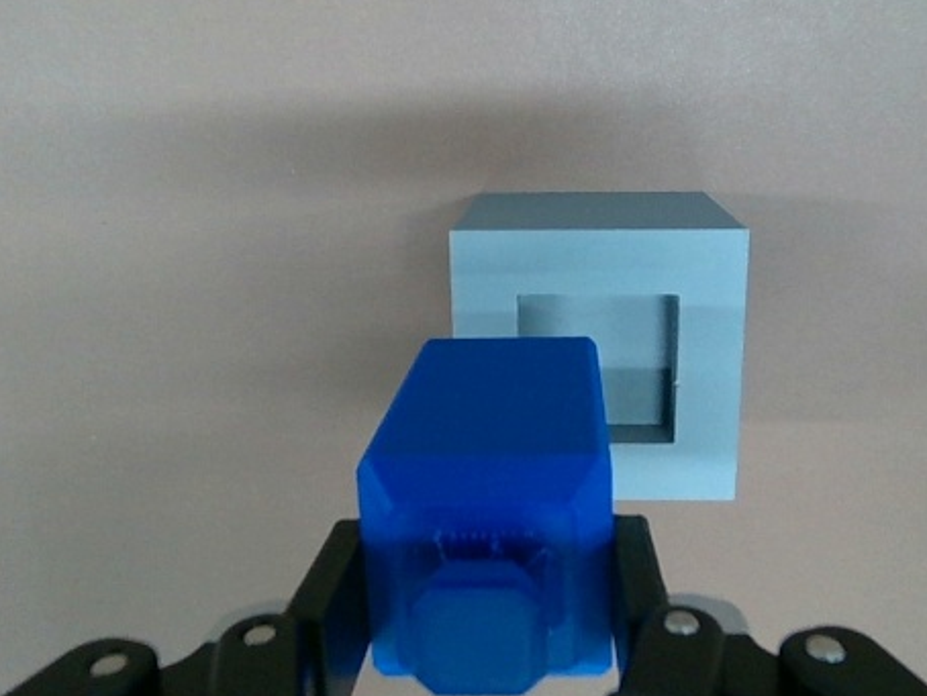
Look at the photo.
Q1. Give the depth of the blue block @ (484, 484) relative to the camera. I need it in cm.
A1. roughly 13.9 centimeters

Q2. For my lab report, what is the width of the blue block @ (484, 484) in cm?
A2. roughly 4.4 centimeters

